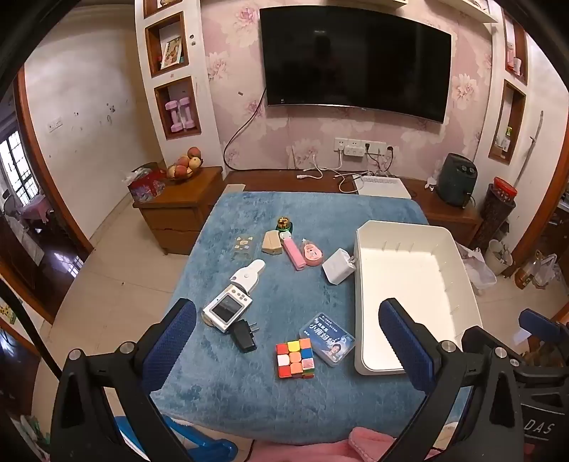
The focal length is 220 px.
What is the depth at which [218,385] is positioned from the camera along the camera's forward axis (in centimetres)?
30.6

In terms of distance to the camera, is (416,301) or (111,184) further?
(111,184)

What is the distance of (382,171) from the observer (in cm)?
133.0

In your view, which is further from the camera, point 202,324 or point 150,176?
point 150,176

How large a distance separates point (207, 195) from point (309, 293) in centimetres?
95.0

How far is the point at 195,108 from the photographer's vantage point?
105.8cm

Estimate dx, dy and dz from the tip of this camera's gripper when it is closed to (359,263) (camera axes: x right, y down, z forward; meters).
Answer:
(0.135, 0.013, 0.251)

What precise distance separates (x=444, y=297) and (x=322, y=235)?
34.3cm

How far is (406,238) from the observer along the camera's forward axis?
46.2cm

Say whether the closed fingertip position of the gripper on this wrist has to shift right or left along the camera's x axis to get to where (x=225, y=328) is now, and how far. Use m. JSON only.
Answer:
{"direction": "left", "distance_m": 0.106}

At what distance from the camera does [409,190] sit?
1216mm

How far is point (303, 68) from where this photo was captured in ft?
2.943

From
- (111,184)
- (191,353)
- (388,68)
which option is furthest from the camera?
(111,184)

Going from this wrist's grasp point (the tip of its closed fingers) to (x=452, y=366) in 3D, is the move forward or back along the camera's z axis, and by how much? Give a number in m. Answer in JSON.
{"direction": "back", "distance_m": 0.082}

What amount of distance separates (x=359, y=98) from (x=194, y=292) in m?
1.202

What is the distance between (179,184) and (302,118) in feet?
2.731

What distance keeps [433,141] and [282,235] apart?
1.304 metres

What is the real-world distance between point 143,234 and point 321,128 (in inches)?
63.65

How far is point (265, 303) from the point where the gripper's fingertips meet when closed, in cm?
31.3

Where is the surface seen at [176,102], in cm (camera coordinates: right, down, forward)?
(-67.7, -83.8, 104.8)

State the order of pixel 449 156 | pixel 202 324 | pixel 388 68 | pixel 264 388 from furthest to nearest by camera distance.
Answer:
pixel 449 156 > pixel 388 68 > pixel 202 324 > pixel 264 388

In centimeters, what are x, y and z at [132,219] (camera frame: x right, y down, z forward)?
(-147.9, -17.7, 175.0)

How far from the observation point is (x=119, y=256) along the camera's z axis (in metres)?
1.423

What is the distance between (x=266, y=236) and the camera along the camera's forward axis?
528 millimetres

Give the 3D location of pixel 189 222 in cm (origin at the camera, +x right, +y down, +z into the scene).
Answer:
(-54.5, -8.7, 115.8)

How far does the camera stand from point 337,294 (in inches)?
16.87

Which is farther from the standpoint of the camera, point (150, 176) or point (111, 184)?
point (111, 184)
